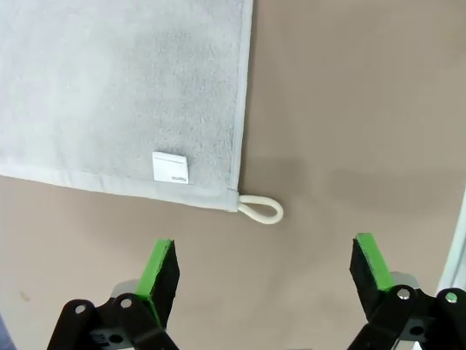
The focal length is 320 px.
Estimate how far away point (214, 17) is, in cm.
22.5
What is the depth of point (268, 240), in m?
0.26
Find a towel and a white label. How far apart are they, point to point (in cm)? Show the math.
Towel: at (120, 41), depth ~ 23.6 cm
White label: at (170, 167), depth ~ 25.3 cm
Difference in the image plane ~ 11.5 cm
Depth difference = 25.3 - 23.6 = 1.7 cm
Total distance = sqrt(difference in the image plane**2 + depth difference**2) = sqrt(11.5**2 + 1.7**2) = 11.6 cm
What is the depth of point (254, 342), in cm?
28.4
